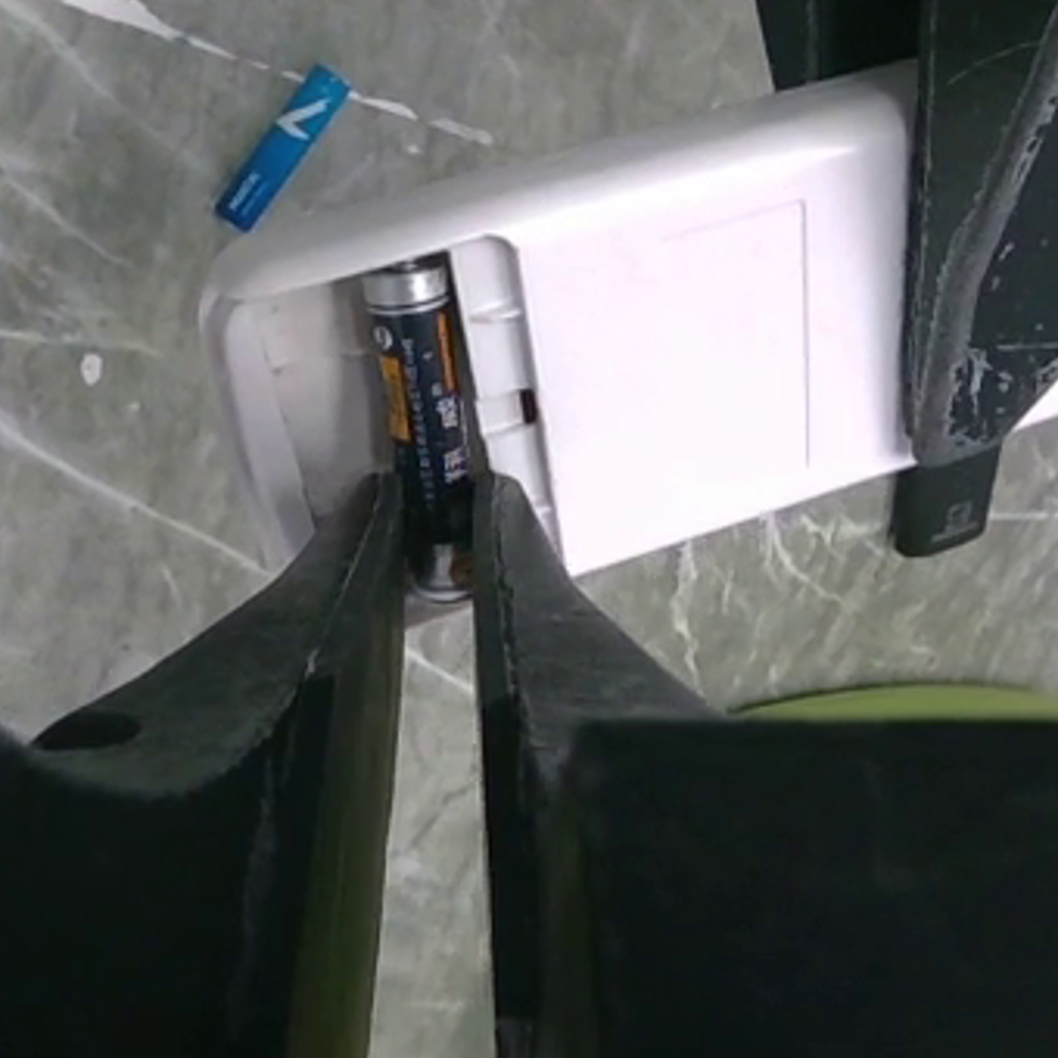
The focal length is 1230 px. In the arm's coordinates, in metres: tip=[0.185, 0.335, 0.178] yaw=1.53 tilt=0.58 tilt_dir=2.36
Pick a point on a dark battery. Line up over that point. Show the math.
Dark battery: at (421, 406)
Going straight down, the gripper lands at: (437, 503)
Gap right in the picture ≈ -0.004 m
Gap up in the picture ≈ 0.016 m
Picture right, in the arm's axes = (cos(yaw), sin(yaw)) = (cos(1.53), sin(1.53)) = (0.041, 0.999)
Picture up, in the arm's axes = (-sin(yaw), cos(yaw)) = (-0.999, 0.041)
Move = gap right * picture right + gap up * picture up = -0.004 * (0.041, 0.999) + 0.016 * (-0.999, 0.041) = (-0.016, -0.003) m
Target = tip + move = (0.185, 0.335) + (-0.016, -0.003) = (0.169, 0.332) m
Distance to move = sqrt((-0.016)^2 + (-0.003)^2) = 0.016 m
Lined up before moving (within 0.02 m)? 0.016 < 0.02, so yes
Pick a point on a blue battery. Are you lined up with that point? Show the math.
Blue battery: at (287, 150)
Going straight down, the gripper lands at: (437, 503)
Gap right in the picture ≈ 0.023 m, after correcting for the viewing angle (in raw pixels, the point is left of the landing spot)
Gap up in the picture ≈ -0.003 m
Picture right, in the arm's axes = (cos(yaw), sin(yaw)) = (cos(1.53), sin(1.53)) = (0.041, 0.999)
Picture up, in the arm's axes = (-sin(yaw), cos(yaw)) = (-0.999, 0.041)
Move = gap right * picture right + gap up * picture up = 0.023 * (0.041, 0.999) + (-0.003) * (-0.999, 0.041) = (0.004, 0.023) m
Target = tip + move = (0.185, 0.335) + (0.004, 0.023) = (0.189, 0.358) m
Distance to move = sqrt(0.004^2 + 0.023^2) = 0.023 m
Lined up (within 0.02 m)? 0.023 >= 0.02, so no
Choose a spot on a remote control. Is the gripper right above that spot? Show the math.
Remote control: at (707, 343)
Going straight down, the gripper lands at: (437, 503)
Gap right in the picture ≈ 0.031 m
Gap up in the picture ≈ 0.019 m
Picture right, in the arm's axes = (cos(yaw), sin(yaw)) = (cos(1.53), sin(1.53)) = (0.041, 0.999)
Picture up, in the arm's axes = (-sin(yaw), cos(yaw)) = (-0.999, 0.041)
Move = gap right * picture right + gap up * picture up = 0.031 * (0.041, 0.999) + 0.019 * (-0.999, 0.041) = (-0.018, 0.032) m
Target = tip + move = (0.185, 0.335) + (-0.018, 0.032) = (0.167, 0.367) m
Distance to move = sqrt((-0.018)^2 + 0.032^2) = 0.037 m
Lined up (within 0.02 m)? 0.037 >= 0.02, so no
